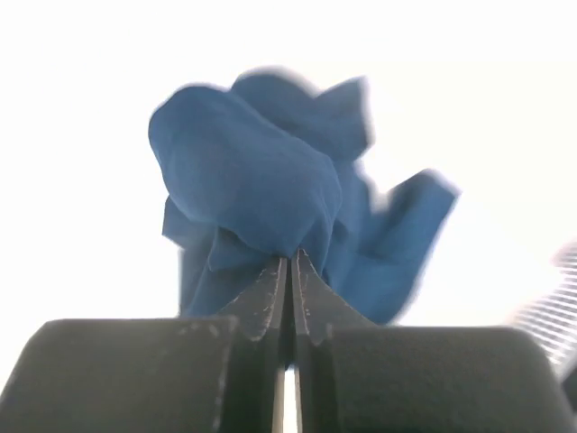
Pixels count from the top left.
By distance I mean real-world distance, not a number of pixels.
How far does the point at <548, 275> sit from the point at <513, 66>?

29.1 centimetres

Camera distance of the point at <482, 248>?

48.6 centimetres

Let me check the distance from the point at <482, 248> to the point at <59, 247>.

52.0 centimetres

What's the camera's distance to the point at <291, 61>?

39.6 centimetres

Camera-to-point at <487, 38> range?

41.3 centimetres

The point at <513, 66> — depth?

42.1 centimetres

